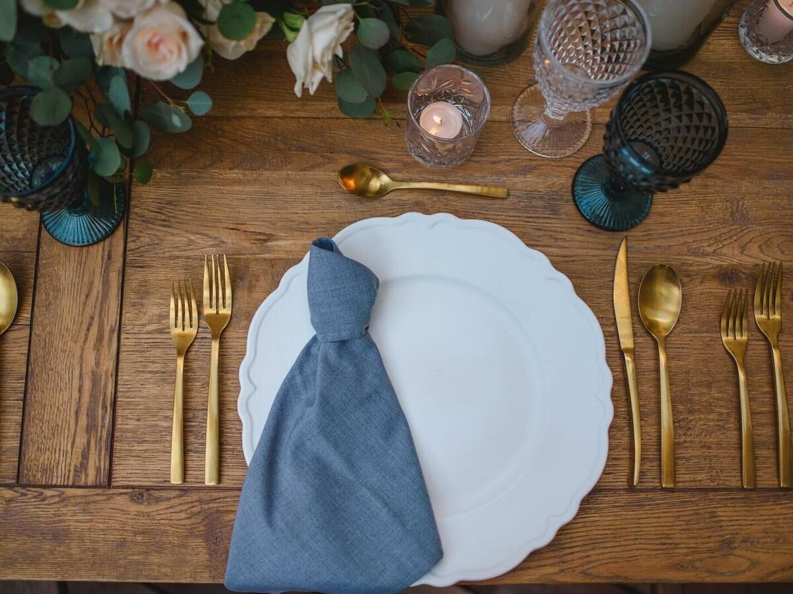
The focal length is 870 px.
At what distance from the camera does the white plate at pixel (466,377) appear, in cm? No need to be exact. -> Around 76 cm.
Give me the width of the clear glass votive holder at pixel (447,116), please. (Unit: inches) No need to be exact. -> Close to 3 in.
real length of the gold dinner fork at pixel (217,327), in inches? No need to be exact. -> Around 8 in, longest side.
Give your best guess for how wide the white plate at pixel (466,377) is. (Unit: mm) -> 318 mm
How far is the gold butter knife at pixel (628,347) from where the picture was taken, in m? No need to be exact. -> Somewhere near 0.77 m.
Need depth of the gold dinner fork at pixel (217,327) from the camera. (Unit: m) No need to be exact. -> 0.77 m from the camera.
